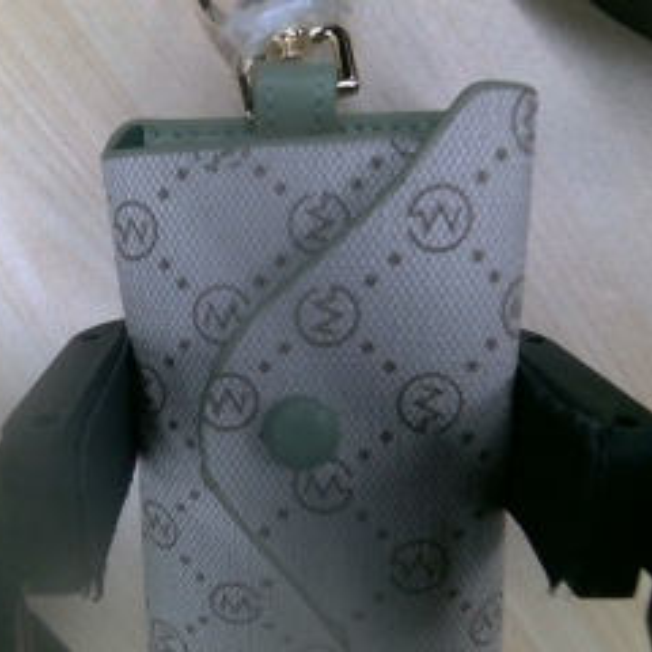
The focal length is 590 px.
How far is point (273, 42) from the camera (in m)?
0.082
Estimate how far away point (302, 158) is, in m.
0.074
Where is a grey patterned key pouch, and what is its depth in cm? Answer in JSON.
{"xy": [319, 229], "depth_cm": 7.6}
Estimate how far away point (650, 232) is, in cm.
11.2
